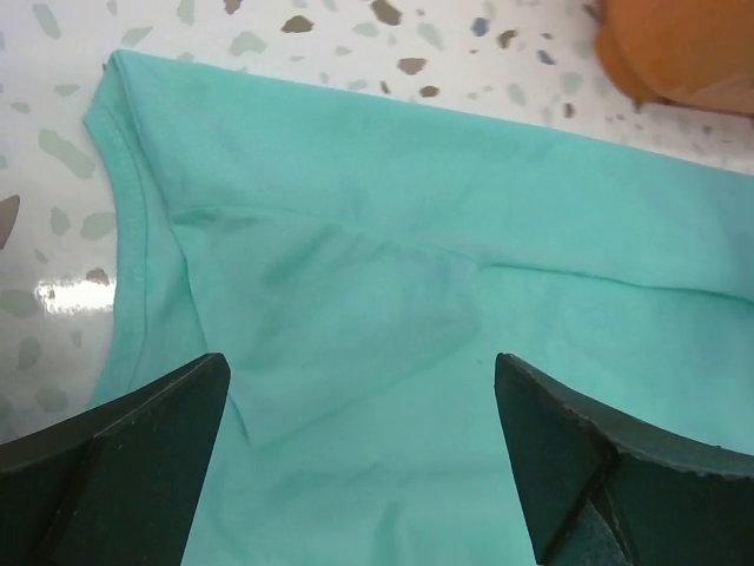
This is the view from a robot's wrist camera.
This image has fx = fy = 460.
[INFO] fingers to the cloth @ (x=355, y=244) forward along the gripper's pointing direction: 126 mm
[INFO] lateral correction for the cloth: 9 mm left
